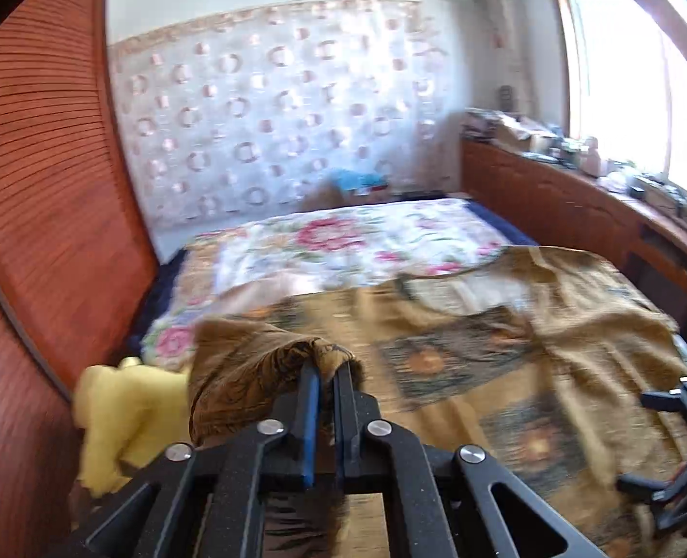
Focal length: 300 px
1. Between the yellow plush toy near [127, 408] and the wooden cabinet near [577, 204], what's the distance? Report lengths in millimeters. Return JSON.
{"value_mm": 1796}
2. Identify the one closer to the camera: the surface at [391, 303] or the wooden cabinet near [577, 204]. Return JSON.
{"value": "surface at [391, 303]"}
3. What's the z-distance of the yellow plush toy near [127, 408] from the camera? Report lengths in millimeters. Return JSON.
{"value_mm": 290}
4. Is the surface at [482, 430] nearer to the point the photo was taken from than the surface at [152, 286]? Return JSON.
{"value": true}
